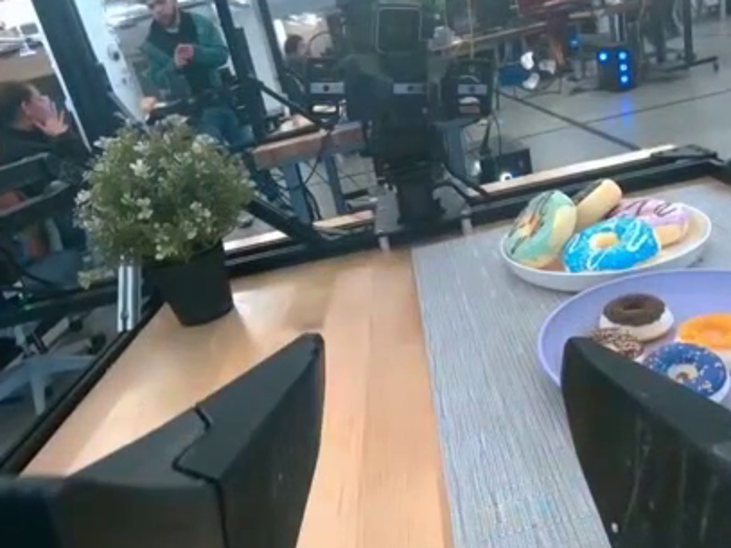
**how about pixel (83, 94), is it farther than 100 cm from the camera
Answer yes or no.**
no

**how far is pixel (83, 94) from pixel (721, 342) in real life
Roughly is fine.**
I get 76 cm.

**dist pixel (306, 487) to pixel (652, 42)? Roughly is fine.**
roughly 567 cm

